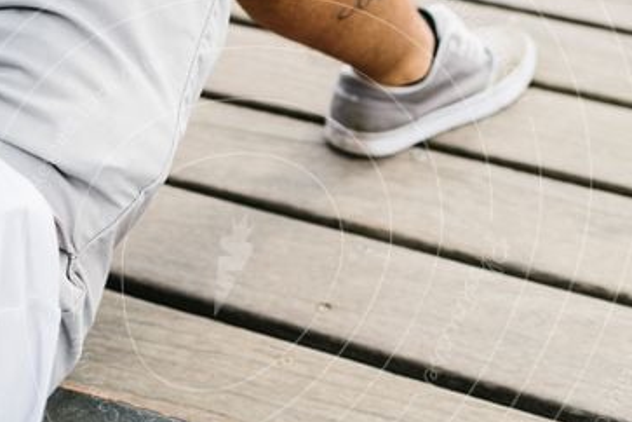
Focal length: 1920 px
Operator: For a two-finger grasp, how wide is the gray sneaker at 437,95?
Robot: About 0.4 feet.
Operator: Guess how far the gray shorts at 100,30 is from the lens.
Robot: About 4.4 feet.
